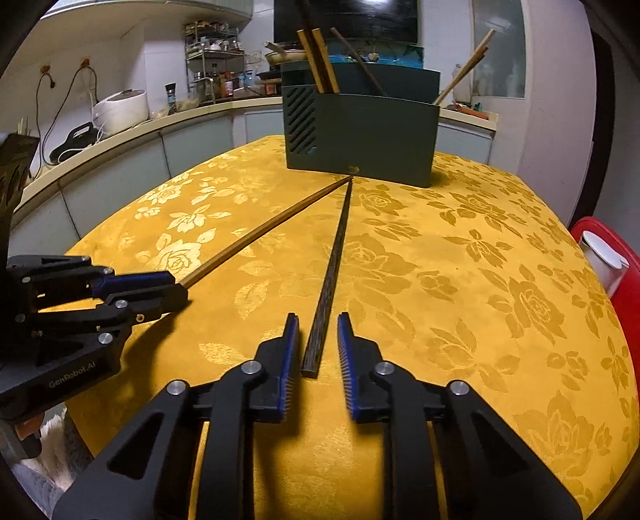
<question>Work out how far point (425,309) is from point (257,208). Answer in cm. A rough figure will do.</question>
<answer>Close to 19 cm.</answer>
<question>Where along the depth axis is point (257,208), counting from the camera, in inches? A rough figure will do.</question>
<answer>Point (257,208) sits about 10 in away.</answer>
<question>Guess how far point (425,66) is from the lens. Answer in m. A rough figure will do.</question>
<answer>The camera is 0.99 m from point (425,66).</answer>
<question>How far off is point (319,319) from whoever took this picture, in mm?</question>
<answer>Point (319,319) sits about 134 mm away.</answer>
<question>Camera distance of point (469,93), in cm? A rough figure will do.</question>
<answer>Approximately 92 cm.</answer>
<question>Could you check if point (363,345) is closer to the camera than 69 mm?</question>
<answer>No</answer>
